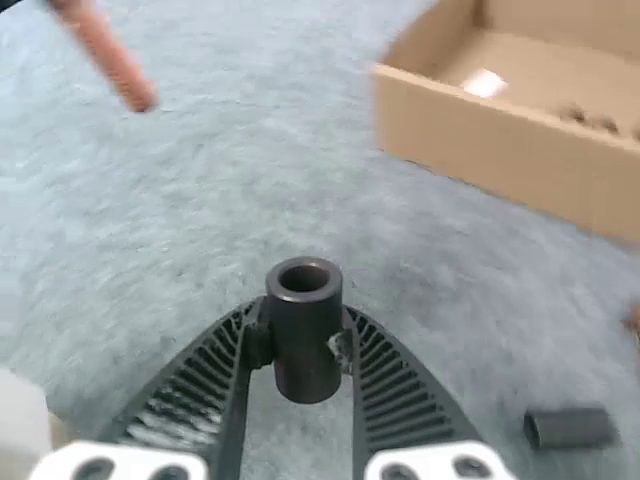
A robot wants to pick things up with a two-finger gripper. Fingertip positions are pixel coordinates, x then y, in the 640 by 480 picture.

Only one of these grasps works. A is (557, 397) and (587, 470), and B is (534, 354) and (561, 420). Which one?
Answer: A

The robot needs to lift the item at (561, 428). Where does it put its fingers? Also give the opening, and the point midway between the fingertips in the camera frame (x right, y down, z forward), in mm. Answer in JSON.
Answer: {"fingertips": [[553, 391], [579, 477]], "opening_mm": 38, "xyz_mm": [111, 90, 212]}

